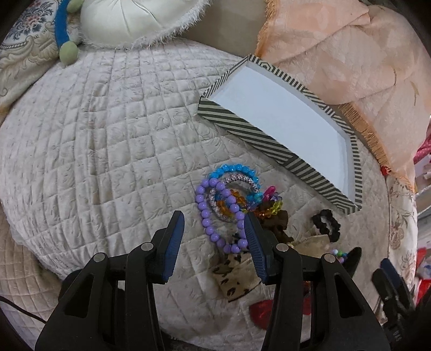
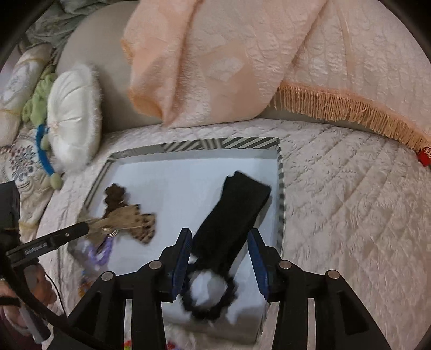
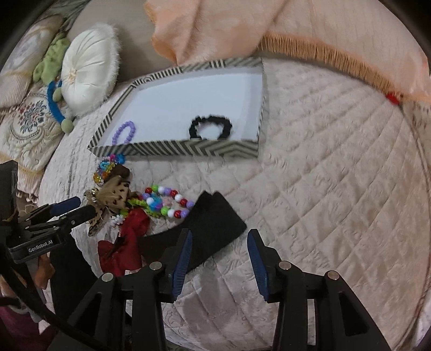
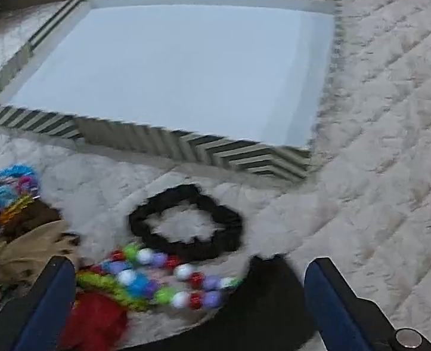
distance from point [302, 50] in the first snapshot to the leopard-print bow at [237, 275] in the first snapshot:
18.2 inches
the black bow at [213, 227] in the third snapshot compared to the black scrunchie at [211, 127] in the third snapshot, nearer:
the black bow
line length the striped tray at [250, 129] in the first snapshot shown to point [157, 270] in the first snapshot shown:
7.4 inches
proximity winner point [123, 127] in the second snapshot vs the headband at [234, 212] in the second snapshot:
the headband at [234, 212] in the second snapshot
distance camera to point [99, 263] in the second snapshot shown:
7.9 inches
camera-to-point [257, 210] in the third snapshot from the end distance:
6.2 inches
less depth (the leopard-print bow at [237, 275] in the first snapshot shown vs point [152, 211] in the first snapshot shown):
the leopard-print bow at [237, 275] in the first snapshot shown
